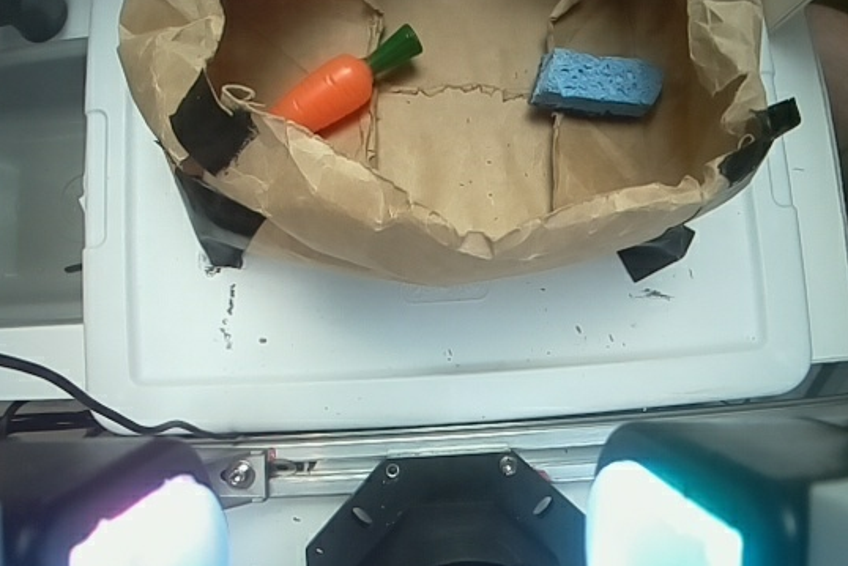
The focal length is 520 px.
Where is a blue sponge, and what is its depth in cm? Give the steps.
Pixel: (598, 81)
Edge pixels: (538, 77), (659, 94)
Apparent size = sqrt((659 - 538)^2 + (94 - 77)^2) = 122 px
Actual size ≈ 6.7 cm
Distance from the camera = focal length * actual size / apparent size = 520 * 6.7 / 122 = 28.6 cm
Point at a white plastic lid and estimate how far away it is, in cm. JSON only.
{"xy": [459, 344], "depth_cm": 28.6}
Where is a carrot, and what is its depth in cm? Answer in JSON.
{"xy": [336, 85], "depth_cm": 28.0}
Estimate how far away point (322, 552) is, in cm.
26.8
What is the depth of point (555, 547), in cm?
24.5
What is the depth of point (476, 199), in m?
0.292
